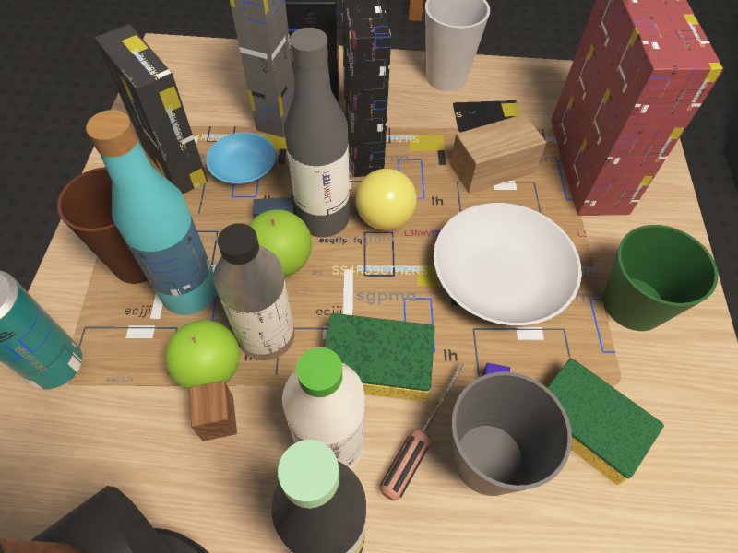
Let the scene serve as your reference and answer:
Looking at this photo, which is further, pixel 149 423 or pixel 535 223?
pixel 535 223

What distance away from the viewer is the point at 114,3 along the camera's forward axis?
7.450 feet

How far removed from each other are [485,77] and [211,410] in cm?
57.1

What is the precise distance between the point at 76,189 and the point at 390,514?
1.360 ft

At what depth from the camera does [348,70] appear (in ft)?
1.95

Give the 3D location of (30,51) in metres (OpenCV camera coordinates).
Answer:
(-1.235, -0.824, 2.110)

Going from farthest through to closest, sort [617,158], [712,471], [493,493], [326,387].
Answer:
[617,158] > [712,471] > [493,493] > [326,387]

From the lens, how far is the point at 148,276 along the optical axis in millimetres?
540

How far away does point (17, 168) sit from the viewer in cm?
181.1

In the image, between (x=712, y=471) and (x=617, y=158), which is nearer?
(x=712, y=471)

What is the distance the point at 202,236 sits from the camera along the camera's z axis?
2.110 ft

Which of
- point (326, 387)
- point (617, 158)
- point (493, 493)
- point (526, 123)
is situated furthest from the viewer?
point (526, 123)

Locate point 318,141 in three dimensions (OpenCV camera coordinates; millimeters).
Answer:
(-46, -122, 524)

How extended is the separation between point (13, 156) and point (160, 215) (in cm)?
170.6

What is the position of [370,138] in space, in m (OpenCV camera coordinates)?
(0.002, -0.153, 0.641)

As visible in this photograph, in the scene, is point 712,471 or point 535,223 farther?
point 535,223

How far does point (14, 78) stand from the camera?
79.92 inches

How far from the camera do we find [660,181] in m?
0.70

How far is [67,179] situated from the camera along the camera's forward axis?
179.0cm

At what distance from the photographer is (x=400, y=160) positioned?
0.71 metres

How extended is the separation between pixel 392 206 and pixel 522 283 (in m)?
0.16

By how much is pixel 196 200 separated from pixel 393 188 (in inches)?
9.32

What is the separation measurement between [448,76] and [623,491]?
525 millimetres
